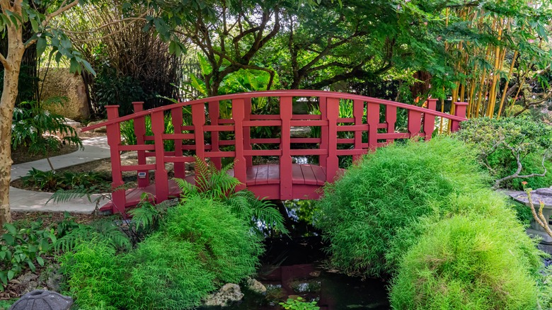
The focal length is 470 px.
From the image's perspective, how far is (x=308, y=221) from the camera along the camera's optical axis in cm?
665

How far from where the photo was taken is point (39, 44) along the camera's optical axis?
3150mm

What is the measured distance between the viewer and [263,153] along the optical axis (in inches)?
209

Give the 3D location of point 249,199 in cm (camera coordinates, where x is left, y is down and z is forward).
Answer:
(29, 50, 523)

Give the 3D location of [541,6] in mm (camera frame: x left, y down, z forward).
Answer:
(-3411, -1908, 6113)

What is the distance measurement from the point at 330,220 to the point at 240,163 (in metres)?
1.24

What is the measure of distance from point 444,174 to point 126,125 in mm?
6517

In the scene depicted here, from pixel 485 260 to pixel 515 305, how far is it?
1.13ft

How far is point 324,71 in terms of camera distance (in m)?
9.56

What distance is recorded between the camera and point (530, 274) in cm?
382

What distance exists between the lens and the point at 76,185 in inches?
254

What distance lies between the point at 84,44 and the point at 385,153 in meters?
10.4

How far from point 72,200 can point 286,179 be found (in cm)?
265

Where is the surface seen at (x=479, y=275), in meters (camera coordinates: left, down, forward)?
(-1.44, 0.85, 3.36)

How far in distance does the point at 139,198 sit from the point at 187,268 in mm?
1646

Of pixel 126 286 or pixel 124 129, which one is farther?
pixel 124 129

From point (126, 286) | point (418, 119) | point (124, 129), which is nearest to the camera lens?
point (126, 286)

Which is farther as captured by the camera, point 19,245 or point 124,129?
point 124,129

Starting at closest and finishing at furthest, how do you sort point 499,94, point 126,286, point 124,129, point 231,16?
1. point 126,286
2. point 231,16
3. point 124,129
4. point 499,94

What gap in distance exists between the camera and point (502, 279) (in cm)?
329

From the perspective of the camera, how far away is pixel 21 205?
5469mm

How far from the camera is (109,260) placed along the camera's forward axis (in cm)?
391

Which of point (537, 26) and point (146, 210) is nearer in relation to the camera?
point (146, 210)
